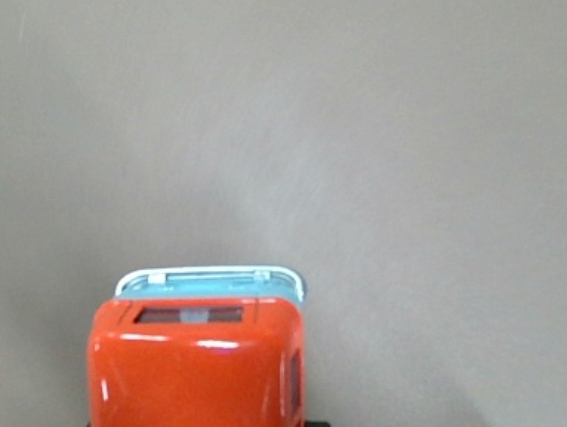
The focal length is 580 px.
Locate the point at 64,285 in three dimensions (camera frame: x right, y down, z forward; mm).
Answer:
(-100, 33, 254)

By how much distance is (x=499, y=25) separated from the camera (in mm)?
278

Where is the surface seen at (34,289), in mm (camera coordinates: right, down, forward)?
(-113, 35, 253)

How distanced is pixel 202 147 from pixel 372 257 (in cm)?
9.3

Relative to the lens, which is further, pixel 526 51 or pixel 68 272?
pixel 526 51

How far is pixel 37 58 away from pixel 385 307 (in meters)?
0.198

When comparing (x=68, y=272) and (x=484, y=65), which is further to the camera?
(x=484, y=65)

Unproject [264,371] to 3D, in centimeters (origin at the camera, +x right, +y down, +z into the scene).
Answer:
(-0.4, 3.2, 11.5)

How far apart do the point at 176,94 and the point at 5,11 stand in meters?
0.090

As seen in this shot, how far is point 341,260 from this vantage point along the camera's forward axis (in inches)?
10.35

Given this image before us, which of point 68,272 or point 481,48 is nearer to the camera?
point 68,272

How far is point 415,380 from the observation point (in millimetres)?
260

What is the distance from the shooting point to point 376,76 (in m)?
0.272

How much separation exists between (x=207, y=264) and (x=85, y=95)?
0.097 metres

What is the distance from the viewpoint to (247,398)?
115 mm

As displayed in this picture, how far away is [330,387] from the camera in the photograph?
25.7 cm

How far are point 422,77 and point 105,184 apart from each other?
15.5 cm

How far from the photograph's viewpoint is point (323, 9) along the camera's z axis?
274 millimetres

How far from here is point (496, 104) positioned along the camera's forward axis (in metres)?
0.274

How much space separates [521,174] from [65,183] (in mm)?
210

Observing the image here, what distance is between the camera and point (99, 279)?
0.255 metres
